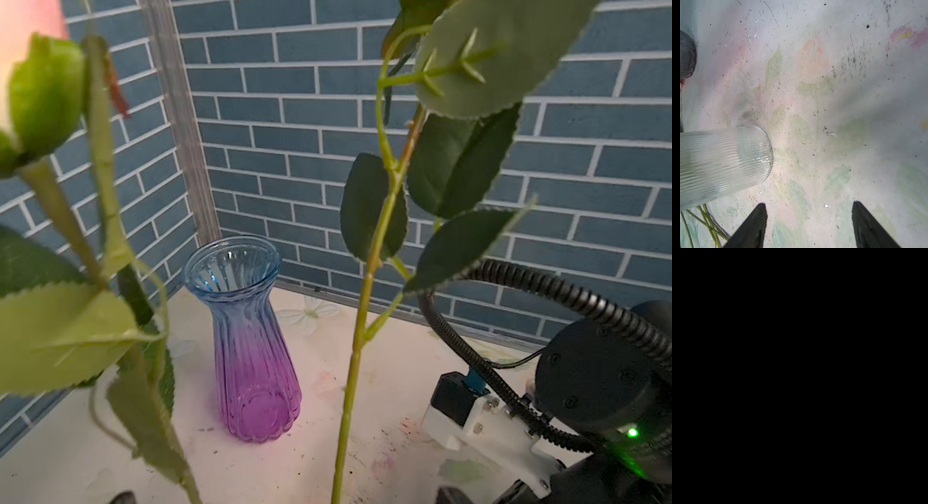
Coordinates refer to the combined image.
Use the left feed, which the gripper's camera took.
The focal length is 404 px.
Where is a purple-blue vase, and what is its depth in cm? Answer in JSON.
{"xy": [254, 353], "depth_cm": 43.7}
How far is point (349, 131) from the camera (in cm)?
58.7
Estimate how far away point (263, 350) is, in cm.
44.1
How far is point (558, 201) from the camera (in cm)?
50.6
